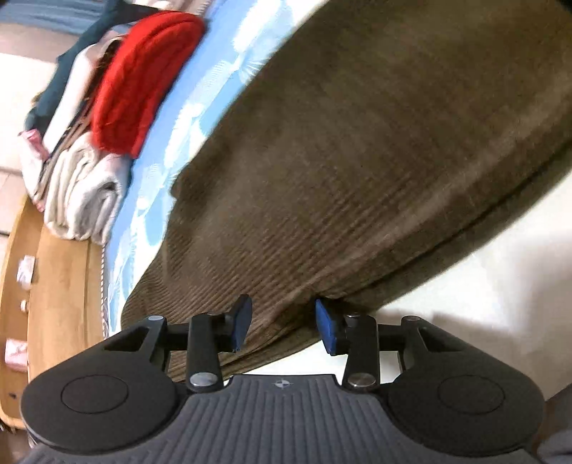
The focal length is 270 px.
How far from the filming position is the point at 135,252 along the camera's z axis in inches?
24.38

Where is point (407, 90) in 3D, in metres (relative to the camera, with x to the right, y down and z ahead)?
(0.082, -0.099, 0.141)

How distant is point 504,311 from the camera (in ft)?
0.297

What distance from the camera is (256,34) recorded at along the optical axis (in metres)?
0.347

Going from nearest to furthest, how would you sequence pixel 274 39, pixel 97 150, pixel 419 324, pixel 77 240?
pixel 419 324 → pixel 274 39 → pixel 97 150 → pixel 77 240

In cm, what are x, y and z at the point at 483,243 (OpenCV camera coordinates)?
(9.8, 0.1, 10.4)

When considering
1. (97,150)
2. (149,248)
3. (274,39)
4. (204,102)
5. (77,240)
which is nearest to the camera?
(274,39)

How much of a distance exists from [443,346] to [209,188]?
0.279 metres

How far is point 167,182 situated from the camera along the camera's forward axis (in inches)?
19.91

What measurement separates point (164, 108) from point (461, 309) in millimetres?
903

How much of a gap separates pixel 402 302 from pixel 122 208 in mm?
1108

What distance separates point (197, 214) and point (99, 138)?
769 millimetres

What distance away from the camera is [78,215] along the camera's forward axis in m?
0.936

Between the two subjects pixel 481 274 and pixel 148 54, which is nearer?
pixel 481 274

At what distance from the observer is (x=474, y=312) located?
0.336ft

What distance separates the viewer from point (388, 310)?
0.413 feet

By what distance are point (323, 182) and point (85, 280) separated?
4.444ft

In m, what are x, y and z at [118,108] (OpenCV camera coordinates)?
(-0.550, -0.446, 0.689)

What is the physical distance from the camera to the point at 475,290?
105 millimetres

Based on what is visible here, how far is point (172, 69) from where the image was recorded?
0.685 metres

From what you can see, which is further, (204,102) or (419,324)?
(204,102)

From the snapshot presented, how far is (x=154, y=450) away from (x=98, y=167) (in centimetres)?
112.3

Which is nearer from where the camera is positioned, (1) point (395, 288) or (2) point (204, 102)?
(1) point (395, 288)
